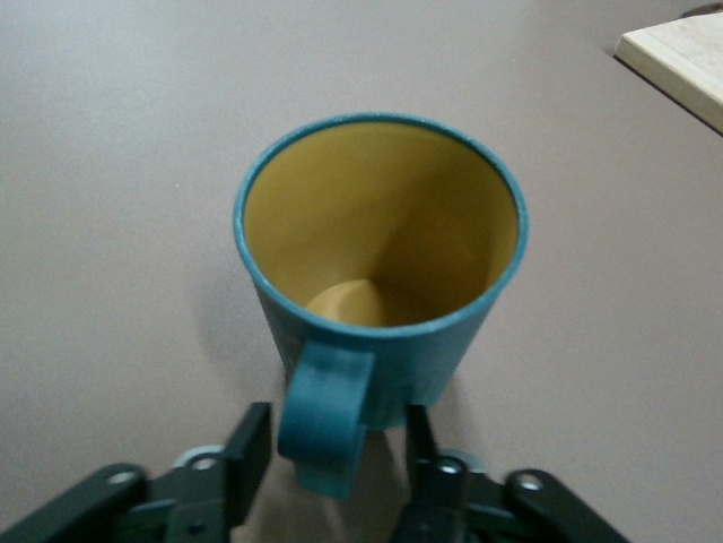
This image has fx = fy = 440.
The range from the camera to the point at (x=305, y=98) is 31 cm.
The point at (x=306, y=161) is at a depth of 14 cm.
From the lens, the point at (x=528, y=152) is about 28 cm away.
The distance separating the point at (x=105, y=275) and the point at (x=305, y=98) is roughly 18 cm.
Seen from the camera, the point at (x=574, y=118) lies at a depth of 31 cm.
From the lens, the point at (x=105, y=275) is about 22 cm away.
